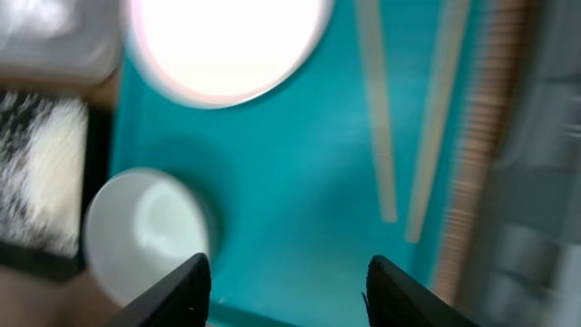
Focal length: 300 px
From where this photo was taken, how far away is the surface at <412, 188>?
About 23.7 centimetres.
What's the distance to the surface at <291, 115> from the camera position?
About 25.9 centimetres.
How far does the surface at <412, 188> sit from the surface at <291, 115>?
About 11.7 centimetres.
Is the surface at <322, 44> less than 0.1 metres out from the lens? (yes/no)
No.
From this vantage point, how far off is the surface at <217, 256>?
About 28.2 centimetres.
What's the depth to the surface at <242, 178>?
About 27.3 centimetres.
